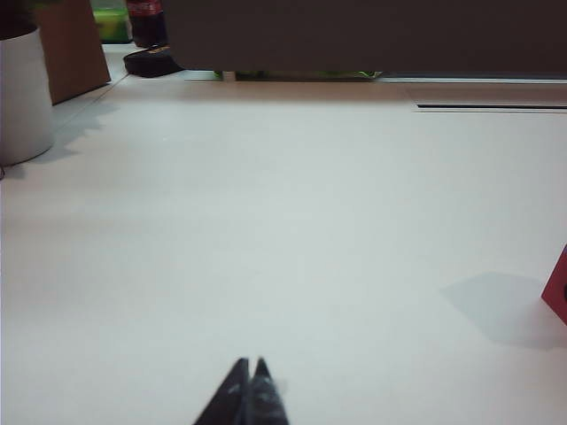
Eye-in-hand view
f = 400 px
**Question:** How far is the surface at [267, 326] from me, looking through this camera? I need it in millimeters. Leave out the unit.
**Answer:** 284

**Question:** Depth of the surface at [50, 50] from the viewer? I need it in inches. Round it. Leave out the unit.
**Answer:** 24

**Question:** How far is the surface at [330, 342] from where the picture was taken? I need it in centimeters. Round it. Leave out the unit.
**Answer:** 27

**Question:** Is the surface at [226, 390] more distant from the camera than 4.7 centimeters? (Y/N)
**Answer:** Y.

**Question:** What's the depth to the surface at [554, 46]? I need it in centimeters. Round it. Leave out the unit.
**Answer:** 71

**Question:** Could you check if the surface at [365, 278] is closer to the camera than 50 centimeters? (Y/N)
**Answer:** Y.

